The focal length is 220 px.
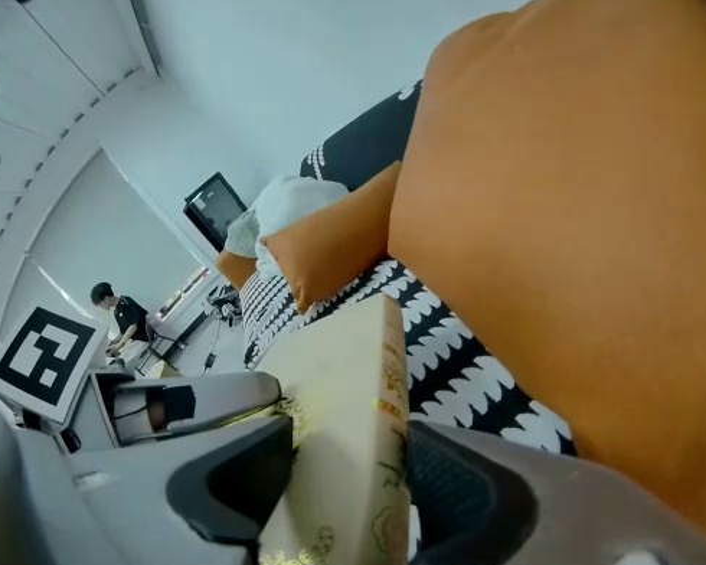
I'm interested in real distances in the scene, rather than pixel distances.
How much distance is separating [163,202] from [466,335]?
299.7cm

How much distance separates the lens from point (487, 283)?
0.168 metres

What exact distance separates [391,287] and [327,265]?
0.120 meters

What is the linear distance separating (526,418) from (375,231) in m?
0.348

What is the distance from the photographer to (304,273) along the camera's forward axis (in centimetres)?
38.2

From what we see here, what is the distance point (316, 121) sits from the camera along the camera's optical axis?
0.753 meters

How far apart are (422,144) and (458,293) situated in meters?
0.187

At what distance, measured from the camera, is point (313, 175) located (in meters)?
0.892

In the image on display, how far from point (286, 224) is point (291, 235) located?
0.702 ft

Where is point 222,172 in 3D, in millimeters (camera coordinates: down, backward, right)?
(-1280, -2155, -1446)

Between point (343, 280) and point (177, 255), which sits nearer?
point (343, 280)

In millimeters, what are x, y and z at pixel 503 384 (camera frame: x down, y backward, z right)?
(86, -158, 135)

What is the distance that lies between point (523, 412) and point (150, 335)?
9.060 feet

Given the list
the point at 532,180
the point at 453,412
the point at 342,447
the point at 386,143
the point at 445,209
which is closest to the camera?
the point at 342,447

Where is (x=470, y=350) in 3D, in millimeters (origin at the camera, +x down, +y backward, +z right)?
(67, -200, 121)

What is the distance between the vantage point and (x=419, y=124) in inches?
10.10

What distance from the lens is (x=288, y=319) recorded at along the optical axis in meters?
0.449

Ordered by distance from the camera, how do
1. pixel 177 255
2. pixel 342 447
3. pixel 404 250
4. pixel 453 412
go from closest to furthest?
pixel 342 447
pixel 453 412
pixel 404 250
pixel 177 255

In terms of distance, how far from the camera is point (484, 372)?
0.175m

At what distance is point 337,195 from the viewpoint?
646mm

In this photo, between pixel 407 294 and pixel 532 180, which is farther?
pixel 407 294

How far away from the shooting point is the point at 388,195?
0.404 m

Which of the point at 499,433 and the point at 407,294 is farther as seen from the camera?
the point at 407,294
